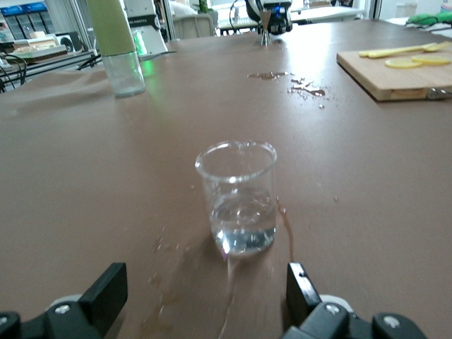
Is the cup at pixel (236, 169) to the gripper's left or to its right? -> Right
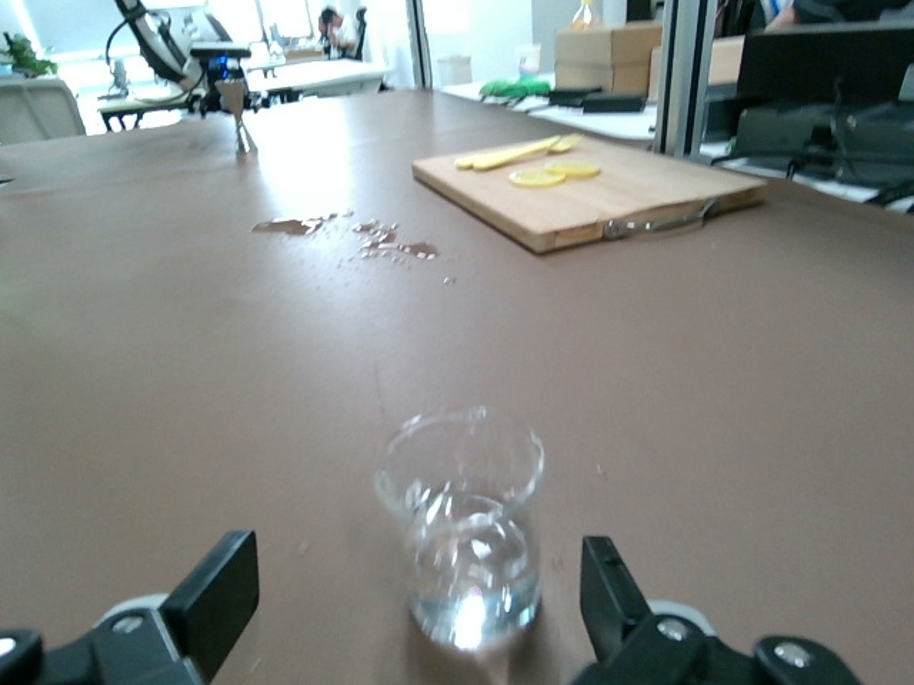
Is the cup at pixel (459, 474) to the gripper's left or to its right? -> Right
